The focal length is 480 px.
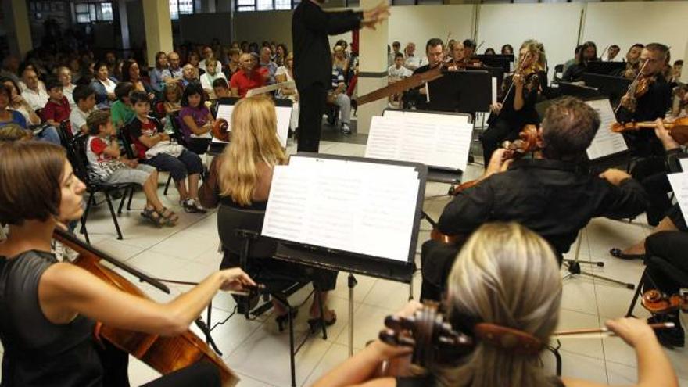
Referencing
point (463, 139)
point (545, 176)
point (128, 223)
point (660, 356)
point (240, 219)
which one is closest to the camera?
point (660, 356)

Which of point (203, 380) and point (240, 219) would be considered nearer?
point (203, 380)

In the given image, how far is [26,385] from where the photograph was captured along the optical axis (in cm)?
131

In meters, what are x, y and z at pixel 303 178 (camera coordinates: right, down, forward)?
(-0.17, -0.06, 2.06)

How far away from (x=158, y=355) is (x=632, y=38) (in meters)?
11.7

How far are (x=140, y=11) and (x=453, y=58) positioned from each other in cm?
1418

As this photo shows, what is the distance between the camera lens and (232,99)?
165 inches

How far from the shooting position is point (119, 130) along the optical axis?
168 inches

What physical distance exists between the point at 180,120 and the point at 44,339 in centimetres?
377

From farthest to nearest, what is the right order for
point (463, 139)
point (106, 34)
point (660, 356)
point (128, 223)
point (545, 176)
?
point (106, 34), point (128, 223), point (463, 139), point (545, 176), point (660, 356)

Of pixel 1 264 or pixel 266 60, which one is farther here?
pixel 266 60

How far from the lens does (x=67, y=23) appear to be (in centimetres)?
1655

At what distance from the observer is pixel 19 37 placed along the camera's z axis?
10578 millimetres

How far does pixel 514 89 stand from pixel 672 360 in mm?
2766

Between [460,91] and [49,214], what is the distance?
13.3ft

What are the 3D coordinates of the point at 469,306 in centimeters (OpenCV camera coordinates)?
(23, 21, 89)

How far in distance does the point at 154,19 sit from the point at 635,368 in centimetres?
903

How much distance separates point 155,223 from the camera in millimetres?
4078

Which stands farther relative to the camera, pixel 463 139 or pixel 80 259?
pixel 463 139

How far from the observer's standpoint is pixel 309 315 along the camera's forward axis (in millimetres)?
2762

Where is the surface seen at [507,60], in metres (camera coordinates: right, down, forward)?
(2.50, -2.03, 7.32)

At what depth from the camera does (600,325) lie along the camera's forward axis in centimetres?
272

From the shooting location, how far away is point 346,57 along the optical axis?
29.5 feet
